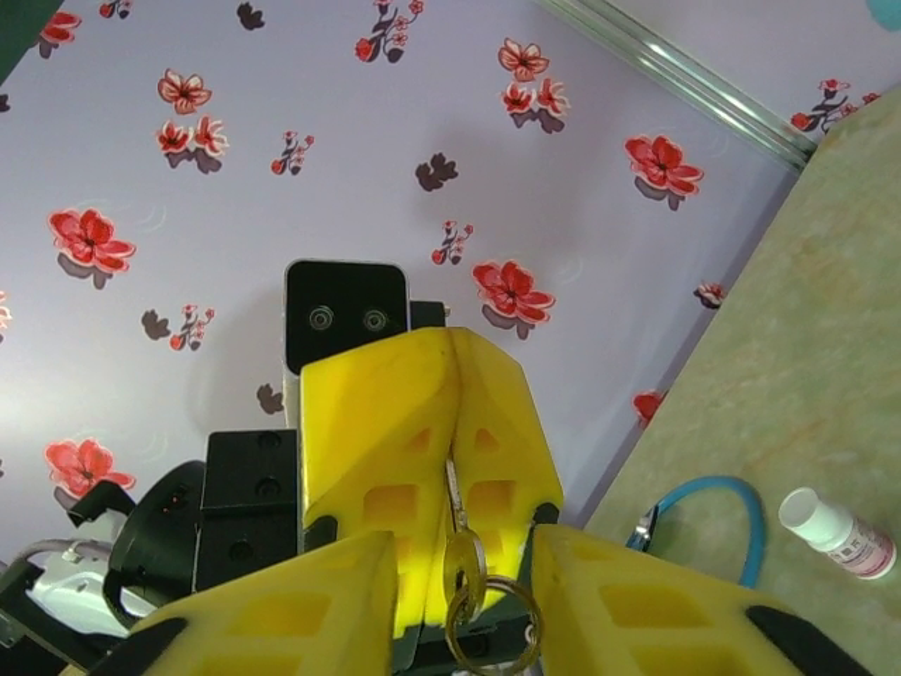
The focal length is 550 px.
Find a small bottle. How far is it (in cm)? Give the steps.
Pixel: (827, 527)
Edges: (825, 553), (851, 513)
Span in the image = √((851 − 825)² + (553 − 513)²) = 48 px
Actual span ≈ 2.5 cm
Distance from the camera = focal length × actual span / span in the image = 550 × 2.5 / 48 = 28.6 cm
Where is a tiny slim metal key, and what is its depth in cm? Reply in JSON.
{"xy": [465, 555], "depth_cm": 8.9}
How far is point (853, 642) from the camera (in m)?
0.280
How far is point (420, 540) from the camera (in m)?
0.101
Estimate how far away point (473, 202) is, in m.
0.742
